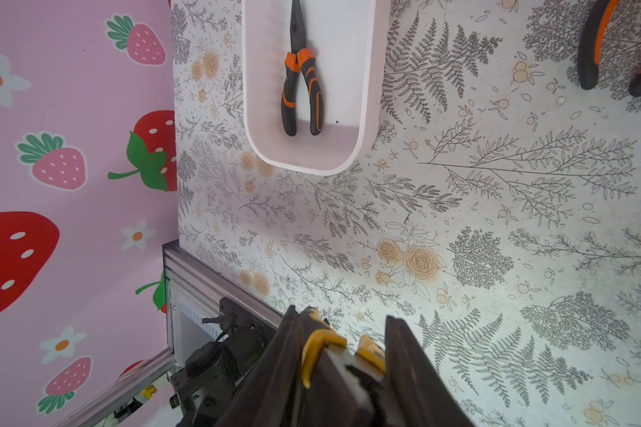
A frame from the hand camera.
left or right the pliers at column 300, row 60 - left
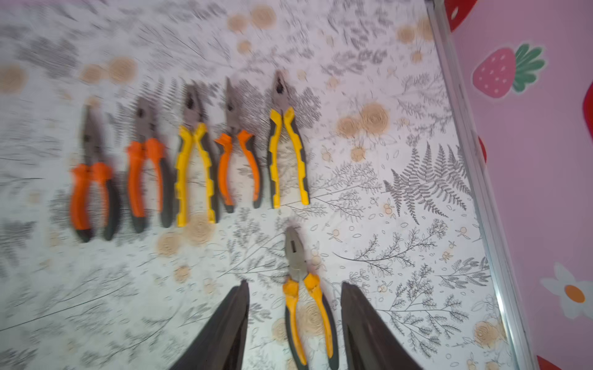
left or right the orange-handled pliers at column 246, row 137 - left
